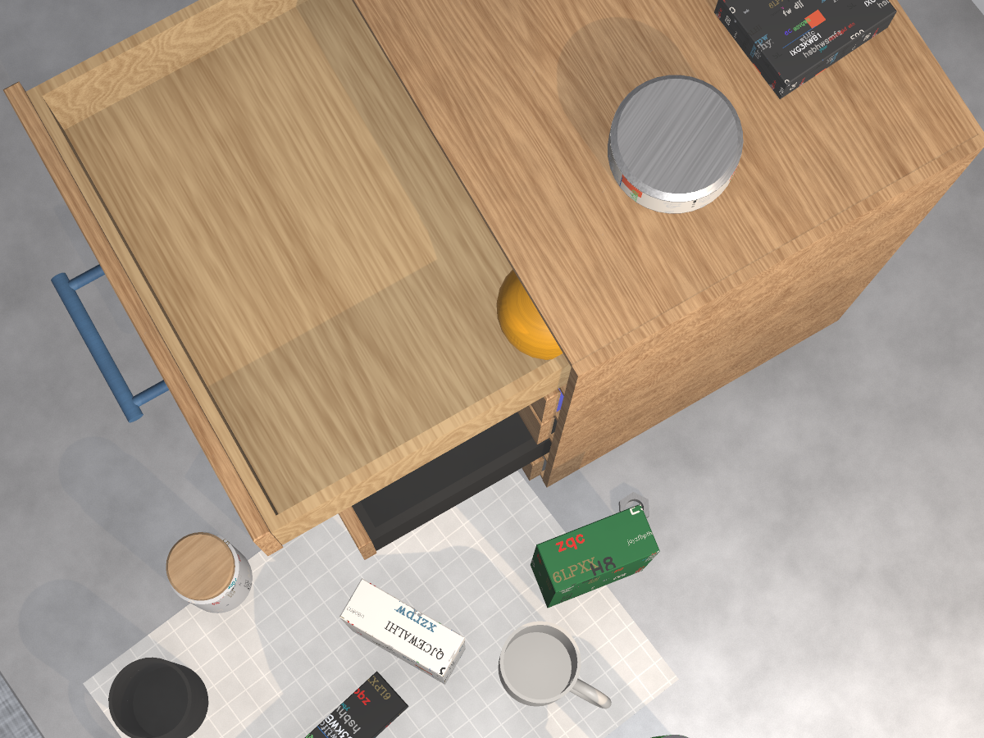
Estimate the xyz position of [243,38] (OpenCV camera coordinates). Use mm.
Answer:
(-178, -237, 1348)

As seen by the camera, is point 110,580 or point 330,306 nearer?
point 330,306

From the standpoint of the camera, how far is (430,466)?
5.219 ft

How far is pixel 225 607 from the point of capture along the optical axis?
1.633 metres

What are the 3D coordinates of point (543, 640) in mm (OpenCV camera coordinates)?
(45, 241, 1668)

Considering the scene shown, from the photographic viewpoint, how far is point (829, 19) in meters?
1.222

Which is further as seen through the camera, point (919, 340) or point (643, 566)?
point (919, 340)

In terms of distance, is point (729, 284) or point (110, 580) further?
point (110, 580)

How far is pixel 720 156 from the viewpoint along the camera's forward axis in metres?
1.196

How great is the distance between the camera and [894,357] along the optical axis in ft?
5.669

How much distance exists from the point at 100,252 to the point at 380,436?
226 mm

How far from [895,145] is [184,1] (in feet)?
2.666

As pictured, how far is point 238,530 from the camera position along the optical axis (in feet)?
5.542

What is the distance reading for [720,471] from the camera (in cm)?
170.5

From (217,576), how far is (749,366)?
0.507 metres

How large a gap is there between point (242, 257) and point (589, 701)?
1.800ft

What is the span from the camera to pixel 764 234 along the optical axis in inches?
48.13
